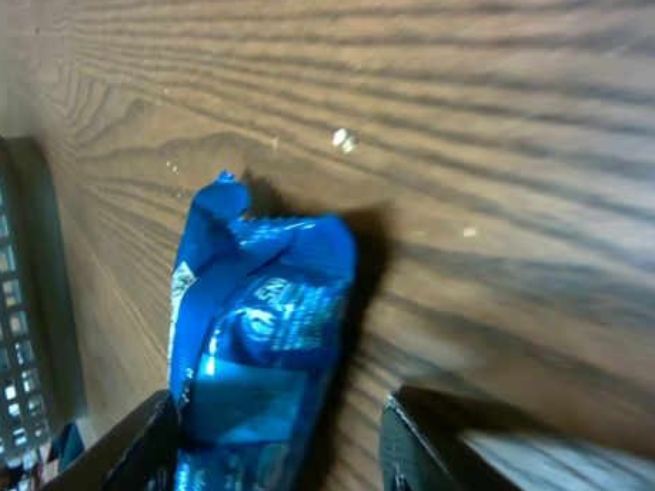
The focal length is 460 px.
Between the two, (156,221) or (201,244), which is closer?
(201,244)

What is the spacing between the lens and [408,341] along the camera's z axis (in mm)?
93

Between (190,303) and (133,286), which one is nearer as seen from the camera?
(190,303)

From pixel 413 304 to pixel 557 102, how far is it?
0.138 ft

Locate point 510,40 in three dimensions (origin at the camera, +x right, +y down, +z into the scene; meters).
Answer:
(0.025, -0.029, 0.068)

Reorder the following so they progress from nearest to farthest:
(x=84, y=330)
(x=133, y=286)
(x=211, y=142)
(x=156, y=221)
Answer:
(x=211, y=142)
(x=156, y=221)
(x=133, y=286)
(x=84, y=330)

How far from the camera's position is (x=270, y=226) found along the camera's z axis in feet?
0.330

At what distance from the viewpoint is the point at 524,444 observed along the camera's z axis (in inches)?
3.04

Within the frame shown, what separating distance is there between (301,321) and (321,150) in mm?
38

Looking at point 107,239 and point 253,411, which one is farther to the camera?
point 107,239

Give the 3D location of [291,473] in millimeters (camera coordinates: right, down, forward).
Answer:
(-8, 51, 103)

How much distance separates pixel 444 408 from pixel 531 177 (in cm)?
4.5

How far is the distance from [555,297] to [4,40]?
0.670 m

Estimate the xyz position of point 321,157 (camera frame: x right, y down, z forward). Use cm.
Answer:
(-0.2, -1.9, 10.3)

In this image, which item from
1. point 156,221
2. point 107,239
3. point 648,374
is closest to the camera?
point 648,374

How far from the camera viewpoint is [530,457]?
0.077 m

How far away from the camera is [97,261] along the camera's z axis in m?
0.311

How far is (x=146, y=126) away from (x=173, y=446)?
0.140 metres

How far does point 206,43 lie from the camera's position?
0.441 ft

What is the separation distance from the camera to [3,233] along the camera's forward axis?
1.319ft

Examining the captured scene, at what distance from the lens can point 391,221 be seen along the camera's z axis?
0.297 feet

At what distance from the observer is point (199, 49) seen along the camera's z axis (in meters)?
0.139

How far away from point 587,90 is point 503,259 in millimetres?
26
